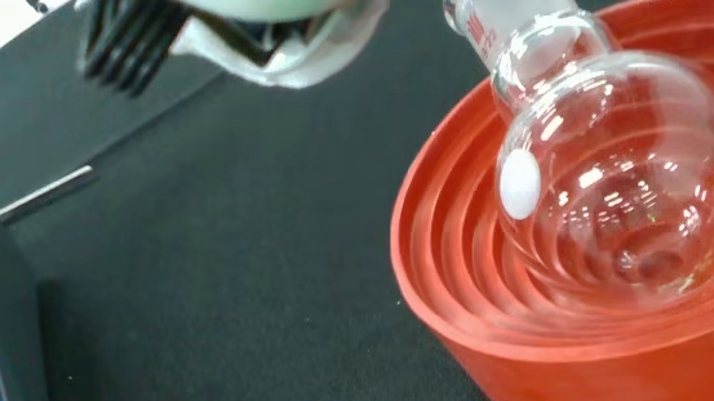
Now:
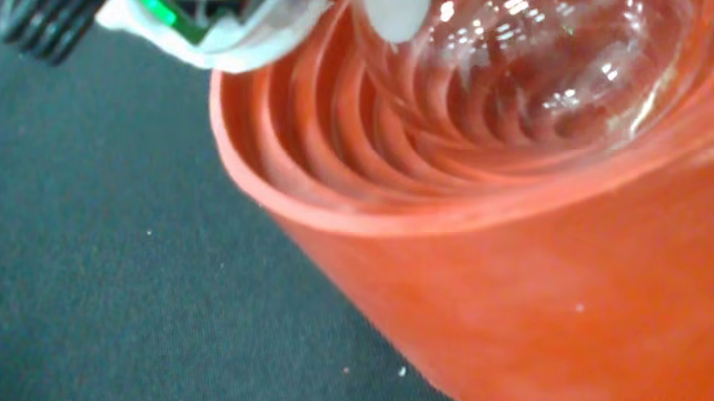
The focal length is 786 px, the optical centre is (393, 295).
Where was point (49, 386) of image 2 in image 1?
out of view
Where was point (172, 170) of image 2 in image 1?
[324, 269]
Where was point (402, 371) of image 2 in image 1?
out of view
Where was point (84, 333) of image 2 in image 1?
[256, 398]
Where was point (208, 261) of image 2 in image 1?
[356, 345]
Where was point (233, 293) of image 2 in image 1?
[377, 373]
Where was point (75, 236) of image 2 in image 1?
[245, 318]
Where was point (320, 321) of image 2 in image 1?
[449, 400]
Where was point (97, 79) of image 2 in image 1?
[257, 186]
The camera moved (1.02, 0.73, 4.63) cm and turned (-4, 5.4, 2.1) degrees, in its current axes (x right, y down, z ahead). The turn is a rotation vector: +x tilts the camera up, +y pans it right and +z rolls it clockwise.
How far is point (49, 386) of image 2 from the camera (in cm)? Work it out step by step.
Same point in image 1: out of view, so can't triangulate
Depth ≈ 17.9 cm
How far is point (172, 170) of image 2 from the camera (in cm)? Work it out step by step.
Same point in image 1: (324, 269)
Lens distortion: small
Without the rotation = (324, 269) rotated by (4, -5.4, -2.1) degrees = (246, 217)
Disparity in x = 246 − 172 = 74 px
Pixels from centre = 246 − 393 = -147 px
Depth = (focal length × move right − pixels from centre × move ahead) / disparity = (786 × 1.02 − (-147) × 4.63) / 74 = (801.72 − (-680.61)) / 74 = 1482.33 / 74 = 20.0 cm
